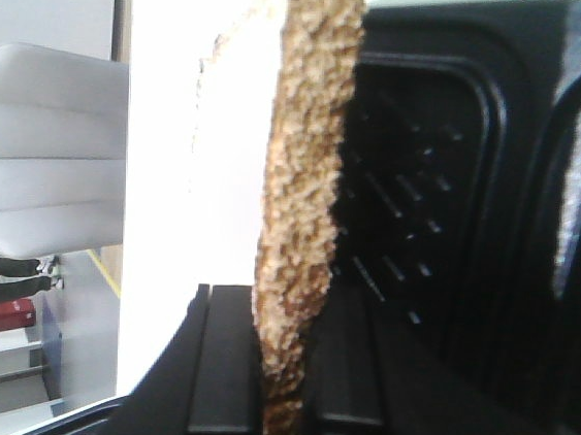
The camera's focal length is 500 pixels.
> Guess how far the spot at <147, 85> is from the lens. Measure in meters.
Around 0.441 m.
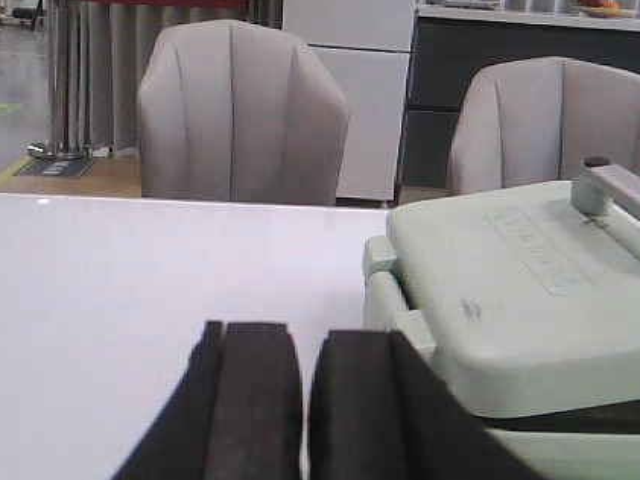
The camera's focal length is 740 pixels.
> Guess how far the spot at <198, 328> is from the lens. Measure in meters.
Around 0.594 m.
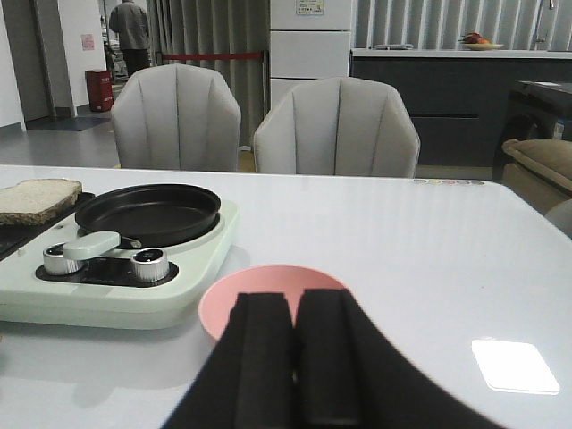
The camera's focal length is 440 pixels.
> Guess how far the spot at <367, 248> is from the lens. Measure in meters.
Around 0.603 m.
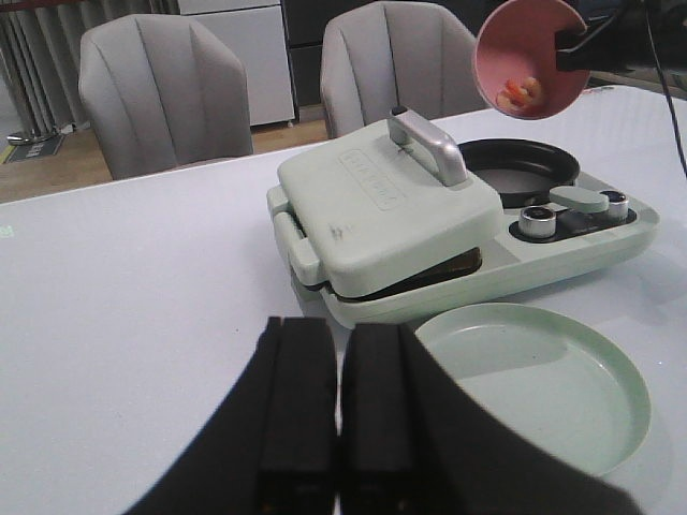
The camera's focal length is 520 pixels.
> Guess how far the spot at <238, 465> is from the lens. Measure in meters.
Around 0.069 m.
